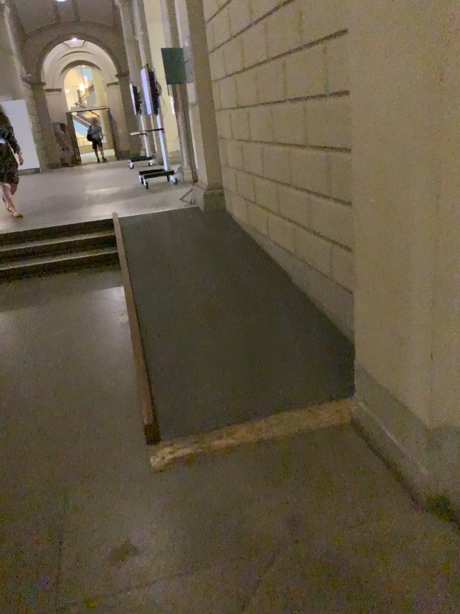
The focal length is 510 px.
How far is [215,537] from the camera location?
183cm

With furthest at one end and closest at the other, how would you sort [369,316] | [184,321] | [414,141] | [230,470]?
1. [184,321]
2. [230,470]
3. [369,316]
4. [414,141]

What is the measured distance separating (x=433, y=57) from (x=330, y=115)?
4.50 ft

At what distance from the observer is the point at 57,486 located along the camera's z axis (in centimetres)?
218

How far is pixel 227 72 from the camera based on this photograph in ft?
15.7

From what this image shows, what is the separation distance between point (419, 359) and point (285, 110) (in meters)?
2.24

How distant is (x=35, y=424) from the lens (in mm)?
2674

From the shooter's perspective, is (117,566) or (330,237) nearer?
(117,566)

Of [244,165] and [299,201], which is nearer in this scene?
[299,201]

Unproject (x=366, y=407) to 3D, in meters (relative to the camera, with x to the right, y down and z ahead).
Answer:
(0.60, 0.47, 2.21)

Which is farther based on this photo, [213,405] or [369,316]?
[213,405]

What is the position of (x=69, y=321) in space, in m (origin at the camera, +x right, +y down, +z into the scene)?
(-1.27, 0.17, 4.05)

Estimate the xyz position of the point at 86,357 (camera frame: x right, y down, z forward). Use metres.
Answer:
(-0.95, 0.38, 3.40)

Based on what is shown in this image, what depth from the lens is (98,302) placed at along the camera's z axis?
442 centimetres

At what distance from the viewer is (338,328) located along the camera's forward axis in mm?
3145

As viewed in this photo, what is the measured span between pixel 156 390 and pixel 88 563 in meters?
1.06

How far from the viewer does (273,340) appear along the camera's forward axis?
3.13 meters

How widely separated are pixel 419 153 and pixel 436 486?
3.84 ft

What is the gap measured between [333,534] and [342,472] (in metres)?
0.33

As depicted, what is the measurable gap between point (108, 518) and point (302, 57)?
8.60 feet

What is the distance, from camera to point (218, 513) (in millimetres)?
1939

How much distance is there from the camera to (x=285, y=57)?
127 inches

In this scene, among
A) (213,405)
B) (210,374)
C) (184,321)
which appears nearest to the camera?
(213,405)
